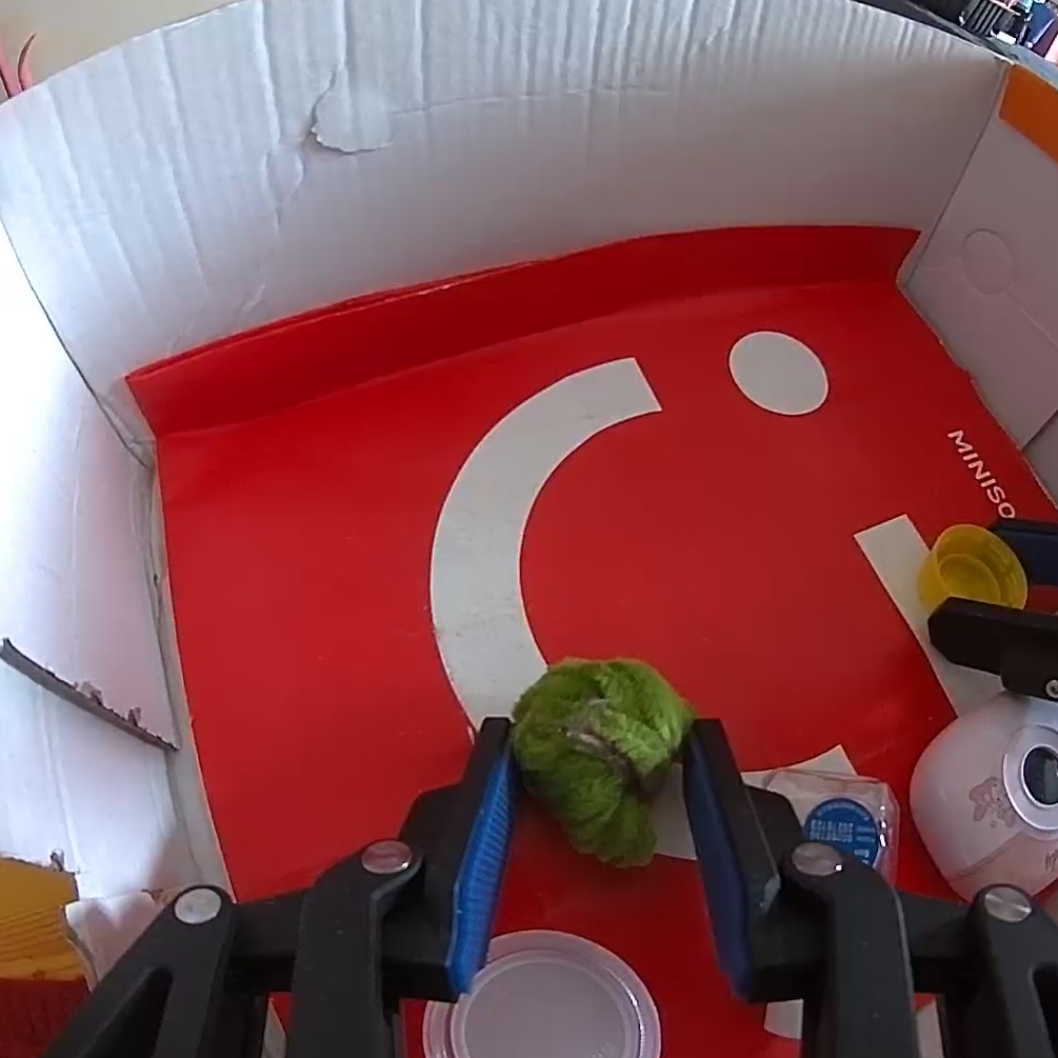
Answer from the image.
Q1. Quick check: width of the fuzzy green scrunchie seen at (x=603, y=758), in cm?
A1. 2.8 centimetres or so.

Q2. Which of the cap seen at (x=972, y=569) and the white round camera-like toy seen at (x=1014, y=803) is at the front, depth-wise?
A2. The white round camera-like toy, I think.

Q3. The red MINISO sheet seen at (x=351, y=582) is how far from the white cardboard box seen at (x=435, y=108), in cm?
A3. My estimate is 10.9 centimetres.

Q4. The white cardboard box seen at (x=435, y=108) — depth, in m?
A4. It's 0.109 metres away.

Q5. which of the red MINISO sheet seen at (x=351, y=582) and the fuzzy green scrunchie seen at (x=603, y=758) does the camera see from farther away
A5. The red MINISO sheet is further.

